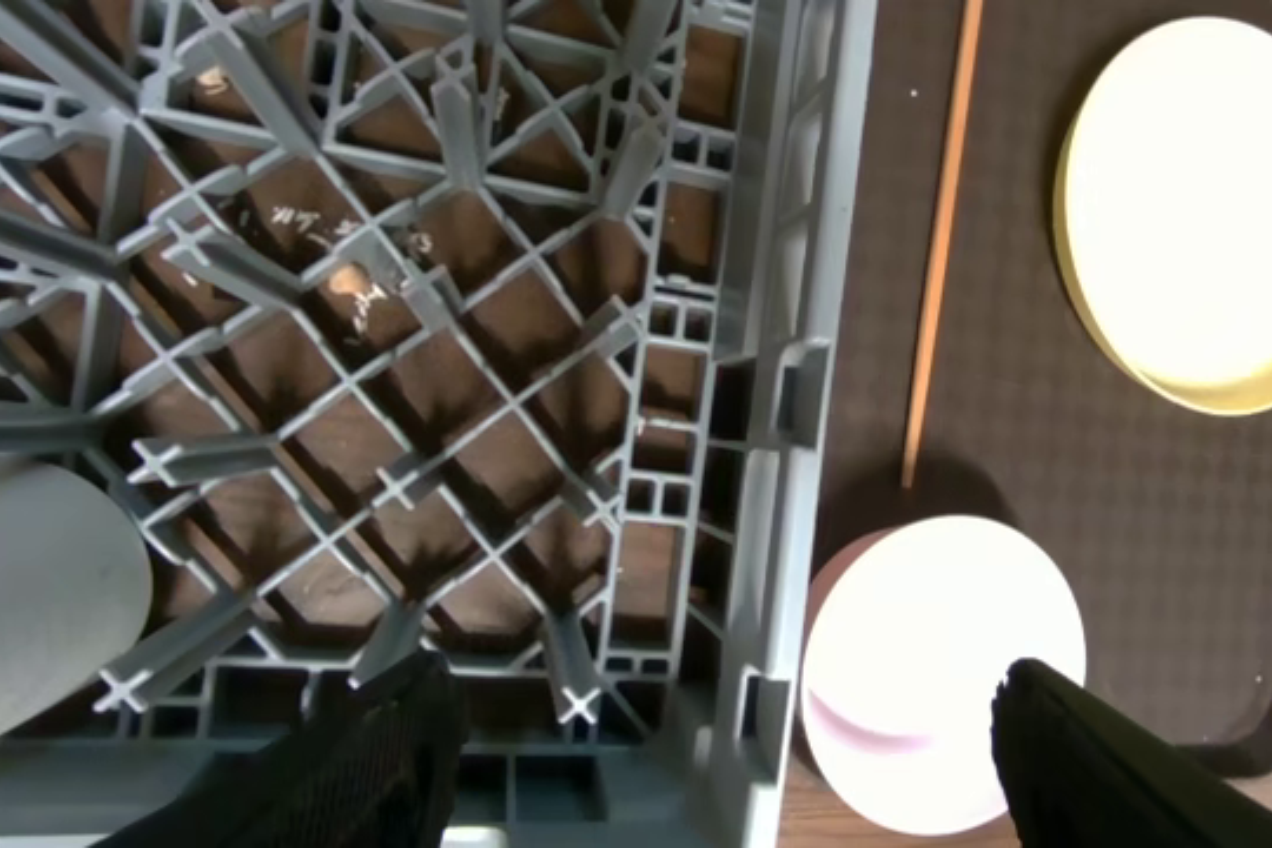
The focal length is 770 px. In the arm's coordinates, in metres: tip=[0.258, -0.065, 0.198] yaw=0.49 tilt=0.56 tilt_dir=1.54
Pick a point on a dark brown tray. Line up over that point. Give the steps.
Dark brown tray: at (1181, 505)
Spot straight below the gripper: (568, 526)
Offset right in the image ≈ 0.294 m
Offset up in the image ≈ 0.002 m
Image right, in the arm's axes = (cos(yaw), sin(yaw)) = (cos(0.49), sin(0.49)) = (0.882, 0.471)
Image up, in the arm's axes = (-sin(yaw), cos(yaw)) = (-0.471, 0.882)
Move = offset right · image right + offset up · image up = 0.294 · (0.882, 0.471) + 0.002 · (-0.471, 0.882) = (0.258, 0.140) m
Goal = tip + move = (0.258, -0.065) + (0.258, 0.140) = (0.516, 0.075) m
Distance to move = √(0.258² + 0.140²) = 0.294 m
Lined up already (within 0.02 m)? 0.294 ≥ 0.02, so no
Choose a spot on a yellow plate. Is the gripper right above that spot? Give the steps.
Yellow plate: at (1211, 210)
Spot straight below the gripper: (568, 526)
Offset right in the image ≈ 0.306 m
Offset up in the image ≈ 0.146 m
Image right, in the arm's axes = (cos(yaw), sin(yaw)) = (cos(0.49), sin(0.49)) = (0.882, 0.471)
Image up, in the arm's axes = (-sin(yaw), cos(yaw)) = (-0.471, 0.882)
Move = offset right · image right + offset up · image up = 0.306 · (0.882, 0.471) + 0.146 · (-0.471, 0.882) = (0.201, 0.273) m
Goal = tip + move = (0.258, -0.065) + (0.201, 0.273) = (0.459, 0.208) m
Distance to move = √(0.201² + 0.273²) = 0.339 m
Lined up (within 0.02 m)? 0.339 ≥ 0.02, so no
